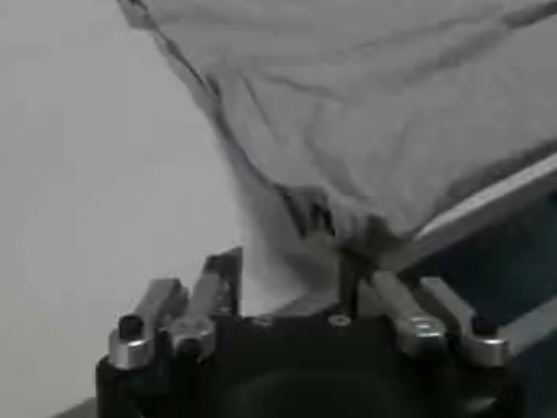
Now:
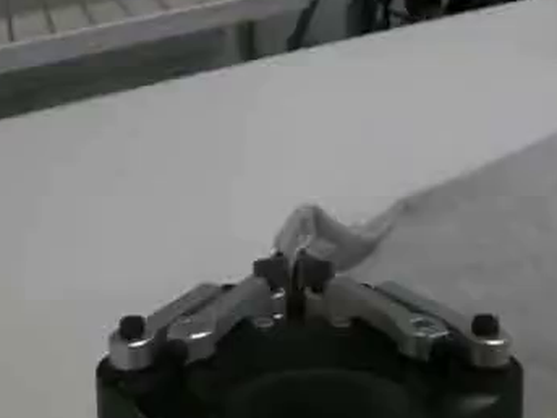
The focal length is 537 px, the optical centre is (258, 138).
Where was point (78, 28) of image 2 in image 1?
out of view
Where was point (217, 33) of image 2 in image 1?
out of view
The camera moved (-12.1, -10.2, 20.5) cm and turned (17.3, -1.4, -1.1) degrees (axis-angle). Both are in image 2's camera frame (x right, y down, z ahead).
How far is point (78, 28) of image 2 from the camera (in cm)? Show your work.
Same point in image 1: out of view, so can't triangulate
Depth by eye ≈ 79.3 cm
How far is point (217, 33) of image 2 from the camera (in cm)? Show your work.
Same point in image 1: out of view, so can't triangulate
Depth by eye ≈ 124.0 cm
